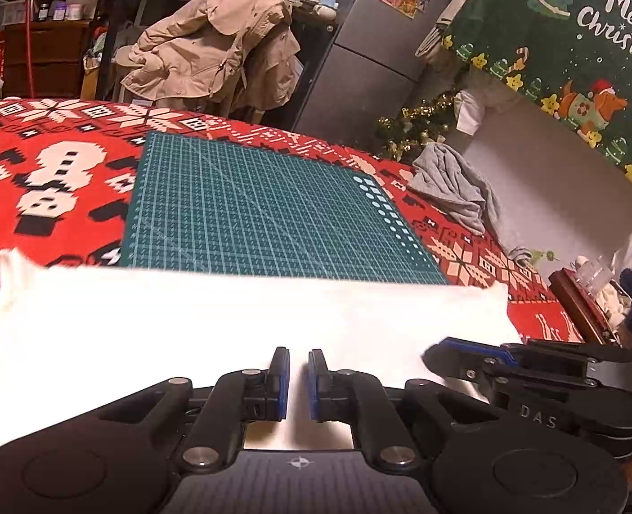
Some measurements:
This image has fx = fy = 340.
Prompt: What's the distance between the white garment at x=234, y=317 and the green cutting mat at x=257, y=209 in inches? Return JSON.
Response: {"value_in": 5.3}

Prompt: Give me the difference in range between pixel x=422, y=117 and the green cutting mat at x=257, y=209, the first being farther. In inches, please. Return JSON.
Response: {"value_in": 43.2}

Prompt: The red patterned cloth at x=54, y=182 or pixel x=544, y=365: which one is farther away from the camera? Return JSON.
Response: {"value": "red patterned cloth at x=54, y=182"}

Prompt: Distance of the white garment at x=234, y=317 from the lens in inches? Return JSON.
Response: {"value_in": 6.9}

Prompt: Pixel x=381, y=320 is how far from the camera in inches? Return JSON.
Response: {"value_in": 8.8}

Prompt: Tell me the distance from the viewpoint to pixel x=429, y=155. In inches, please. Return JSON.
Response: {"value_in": 21.4}

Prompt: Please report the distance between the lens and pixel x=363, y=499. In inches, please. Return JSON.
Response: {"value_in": 1.8}

